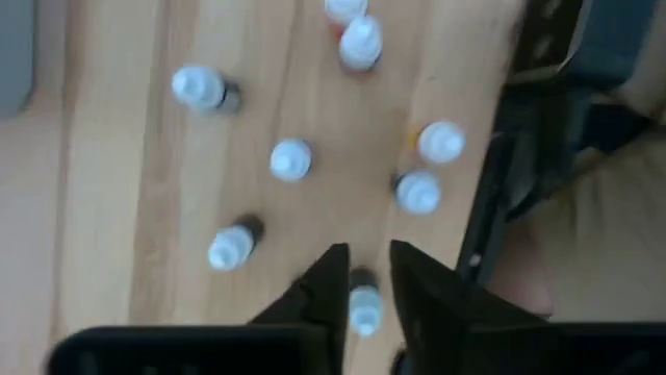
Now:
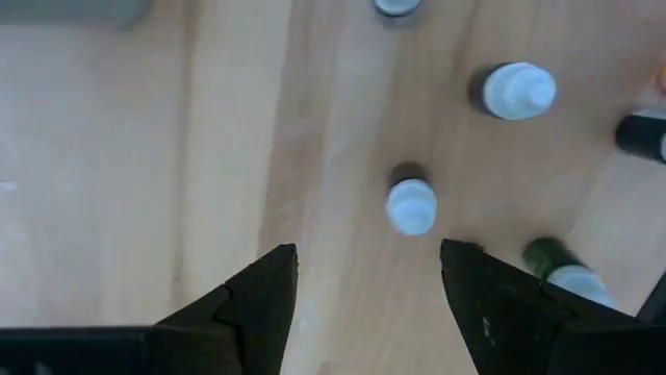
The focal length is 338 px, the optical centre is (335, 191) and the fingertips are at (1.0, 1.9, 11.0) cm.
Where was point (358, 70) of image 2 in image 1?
[201, 145]
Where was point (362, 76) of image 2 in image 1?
[205, 150]
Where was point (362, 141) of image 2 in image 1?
[210, 197]
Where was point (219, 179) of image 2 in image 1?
[93, 235]
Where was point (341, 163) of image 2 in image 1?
[195, 216]
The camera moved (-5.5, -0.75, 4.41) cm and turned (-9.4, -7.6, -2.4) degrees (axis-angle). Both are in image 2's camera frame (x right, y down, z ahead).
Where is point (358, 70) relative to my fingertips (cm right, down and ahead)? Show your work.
Match in image 1: (201, 145)
Lens distortion: small
Without the rotation = (201, 145) rotated by (9.4, 7.6, 2.4) degrees = (250, 85)
Disparity in x = 250 − 358 = -108 px
Pixels from centre = 250 − 335 = -85 px
Depth = (focal length × move right − pixels from centre × move ahead) / disparity = (338 × (-5.5) − (-85) × 4.41) / (-108) = (-1859 − (-374.85)) / (-108) = -1484.15 / (-108) = 13.7 cm
Right of the camera = (x − centre x) × depth / focal length = (358 − 335) × 13.7 / 338 = 0.9 cm
Down from the camera = (y − centre y) × depth / focal length = (70 − 191) × 13.7 / 338 = -4.9 cm
From the fingertips = (right, down, depth) − fingertips = (0.9, -4.9, 13.7) − (1.0, 1.9, 11.0) = (-0.1, -6.8, 2.7) cm
Between the fingers? no
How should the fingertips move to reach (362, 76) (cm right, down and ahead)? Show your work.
Match in image 1: (205, 150)
Lens distortion: small
Without the rotation = (205, 150) rotated by (9.4, 7.6, 2.4) degrees = (254, 90)
Disparity in x = 254 − 362 = -108 px
Pixels from centre = 254 − 335 = -81 px
Depth = (focal length × move right − pixels from centre × move ahead) / disparity = (338 × (-5.5) − (-81) × 4.41) / (-108) = (-1859 − (-357.21)) / (-108) = -1501.79 / (-108) = 13.9 cm
Right of the camera = (x − centre x) × depth / focal length = (362 − 335) × 13.9 / 338 = 1.1 cm
Down from the camera = (y − centre y) × depth / focal length = (76 − 191) × 13.9 / 338 = -4.7 cm
From the fingertips = (right, down, depth) − fingertips = (1.1, -4.7, 13.9) − (1.0, 1.9, 11.0) = (0.1, -6.6, 2.9) cm
Between the fingers? no
